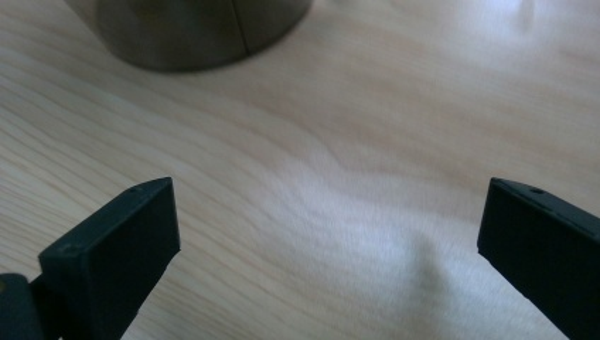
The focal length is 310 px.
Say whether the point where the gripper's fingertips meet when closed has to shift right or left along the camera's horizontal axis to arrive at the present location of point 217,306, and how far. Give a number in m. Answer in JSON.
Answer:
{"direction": "left", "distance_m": 0.040}

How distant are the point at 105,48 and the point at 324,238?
16.9cm

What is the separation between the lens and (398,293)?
11.5 centimetres

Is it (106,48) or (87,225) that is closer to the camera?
(87,225)

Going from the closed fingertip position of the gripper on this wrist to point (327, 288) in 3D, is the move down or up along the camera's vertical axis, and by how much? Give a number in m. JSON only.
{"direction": "down", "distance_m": 0.039}

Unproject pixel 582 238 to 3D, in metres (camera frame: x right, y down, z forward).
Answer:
(0.056, 0.014, 0.061)

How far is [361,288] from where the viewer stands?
0.116 metres

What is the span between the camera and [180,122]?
154 millimetres

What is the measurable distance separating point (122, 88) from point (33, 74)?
0.194 feet

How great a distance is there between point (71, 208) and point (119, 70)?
81mm

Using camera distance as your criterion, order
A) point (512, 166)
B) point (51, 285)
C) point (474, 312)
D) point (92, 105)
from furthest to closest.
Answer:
1. point (92, 105)
2. point (512, 166)
3. point (474, 312)
4. point (51, 285)

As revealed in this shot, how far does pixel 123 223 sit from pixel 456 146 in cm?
13.2

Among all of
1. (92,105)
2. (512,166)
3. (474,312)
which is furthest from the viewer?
(92,105)

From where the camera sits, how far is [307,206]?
0.430 feet

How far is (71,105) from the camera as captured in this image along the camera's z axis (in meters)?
0.164

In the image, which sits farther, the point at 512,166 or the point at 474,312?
the point at 512,166

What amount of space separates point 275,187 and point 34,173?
118mm

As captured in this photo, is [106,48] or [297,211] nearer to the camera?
[297,211]

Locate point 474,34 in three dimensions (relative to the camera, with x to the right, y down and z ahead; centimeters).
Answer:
(9.4, -7.3, 16.4)

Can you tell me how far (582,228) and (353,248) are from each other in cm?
7.4

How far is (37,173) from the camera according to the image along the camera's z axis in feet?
0.484

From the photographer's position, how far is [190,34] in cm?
14.6

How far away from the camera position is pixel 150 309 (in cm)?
11.8

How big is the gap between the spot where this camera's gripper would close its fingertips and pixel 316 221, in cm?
2.2

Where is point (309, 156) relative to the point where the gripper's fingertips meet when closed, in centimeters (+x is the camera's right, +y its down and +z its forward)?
(-0.4, -1.3, 2.9)

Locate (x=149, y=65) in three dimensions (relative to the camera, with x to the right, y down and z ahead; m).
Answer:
(-0.082, -0.057, 0.168)

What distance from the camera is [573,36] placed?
159 mm
